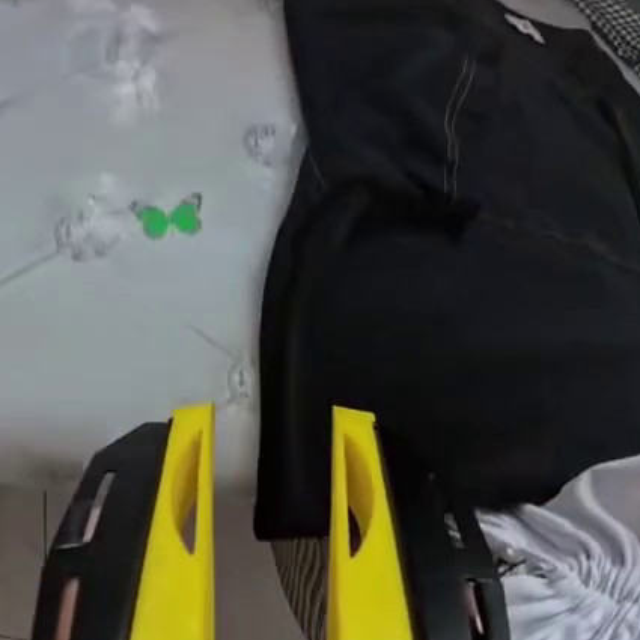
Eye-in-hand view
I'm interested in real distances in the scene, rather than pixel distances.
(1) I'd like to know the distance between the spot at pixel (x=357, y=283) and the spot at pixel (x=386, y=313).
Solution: 22 mm
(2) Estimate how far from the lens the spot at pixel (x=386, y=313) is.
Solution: 225 mm
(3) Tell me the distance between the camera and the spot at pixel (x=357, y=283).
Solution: 223 mm
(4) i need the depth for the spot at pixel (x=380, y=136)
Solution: 250 mm
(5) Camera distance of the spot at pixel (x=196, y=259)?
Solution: 203 mm
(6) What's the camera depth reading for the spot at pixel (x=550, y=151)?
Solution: 311 mm
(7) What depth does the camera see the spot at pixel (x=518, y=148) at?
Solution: 296 mm
